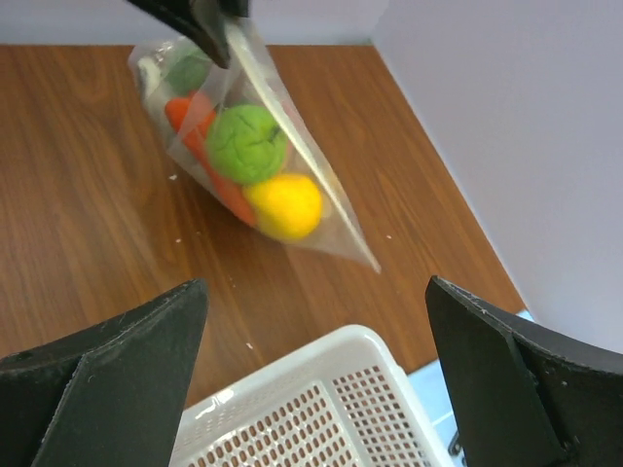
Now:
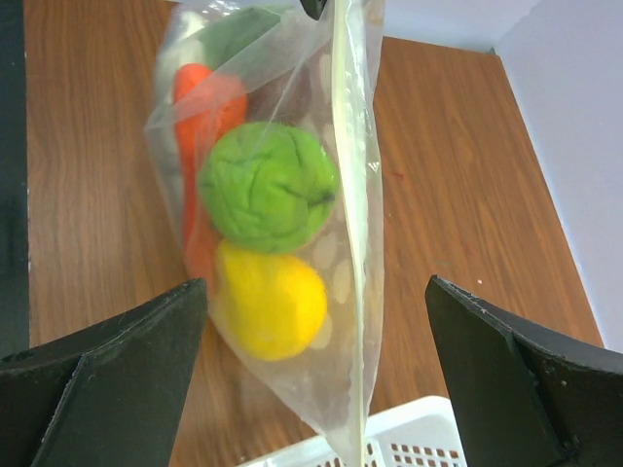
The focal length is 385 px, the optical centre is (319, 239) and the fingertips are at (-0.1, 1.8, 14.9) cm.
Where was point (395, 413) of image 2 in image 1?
[322, 342]
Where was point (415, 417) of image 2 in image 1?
[338, 343]
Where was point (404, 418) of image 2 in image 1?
[328, 346]
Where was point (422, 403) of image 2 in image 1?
[345, 330]
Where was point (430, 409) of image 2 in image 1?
[352, 334]
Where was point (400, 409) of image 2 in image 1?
[326, 337]
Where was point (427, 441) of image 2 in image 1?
[356, 365]
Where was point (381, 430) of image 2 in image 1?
[309, 358]
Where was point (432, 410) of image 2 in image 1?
[354, 335]
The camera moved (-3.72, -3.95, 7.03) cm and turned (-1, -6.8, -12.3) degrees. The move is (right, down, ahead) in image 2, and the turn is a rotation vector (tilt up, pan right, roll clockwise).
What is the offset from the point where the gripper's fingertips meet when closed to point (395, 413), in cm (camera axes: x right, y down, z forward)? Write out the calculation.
Match in image 1: (322, 342)
Lens distortion: small
With the camera's turn undone = (322, 342) rotated by (1, 6.8, 12.3) degrees = (346, 338)
Shift in y = 338 - 413 = -75 px
Pixels from centre = 338 - 239 = 99 px
Depth = (focal length * move down - pixels from centre * move ahead) / shift = (385 * (-3.95) - 99 * 7.03) / (-75) = (-1520.75 - 695.97) / (-75) = -2216.72 / (-75) = 29.6 cm
Right of the camera = (x - centre x) * depth / focal length = (395 - 319) * 29.6 / 385 = 5.8 cm
Down from the camera = (y - centre y) * depth / focal length = (413 - 239) * 29.6 / 385 = 13.4 cm
Offset = (right, down, depth) - fingertips = (5.8, 13.4, 29.6) - (-0.1, 1.8, 14.9) = (5.9, 11.6, 14.7) cm
Is that point where the fingertips would close? no
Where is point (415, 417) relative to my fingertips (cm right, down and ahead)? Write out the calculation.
Match in image 1: (338, 343)
Lens distortion: small
With the camera's turn undone = (338, 343) rotated by (1, 6.8, 12.3) degrees = (362, 343)
Shift in y = 343 - 417 = -74 px
Pixels from centre = 343 - 239 = 104 px
Depth = (focal length * move down - pixels from centre * move ahead) / shift = (385 * (-3.95) - 104 * 7.03) / (-74) = (-1520.75 - 731.12) / (-74) = -2251.87 / (-74) = 30.4 cm
Right of the camera ≈ 7.7 cm
Down from the camera ≈ 14.3 cm
Offset = (right, down, depth) - fingertips = (7.7, 14.3, 30.4) - (-0.1, 1.8, 14.9) = (7.8, 12.5, 15.5) cm
Is that point where the fingertips would close? no
